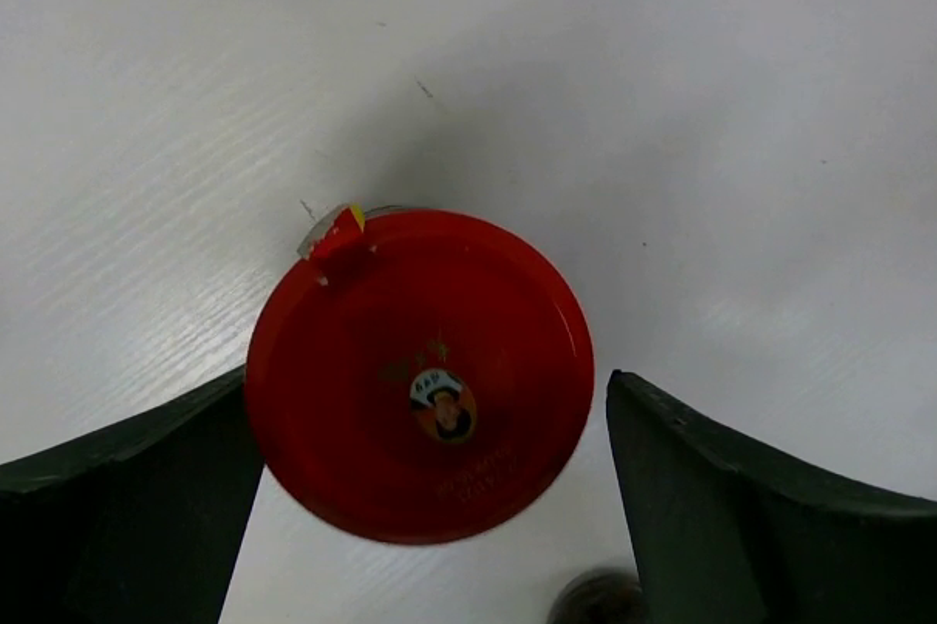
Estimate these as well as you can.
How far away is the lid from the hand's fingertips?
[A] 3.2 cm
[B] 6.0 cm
A
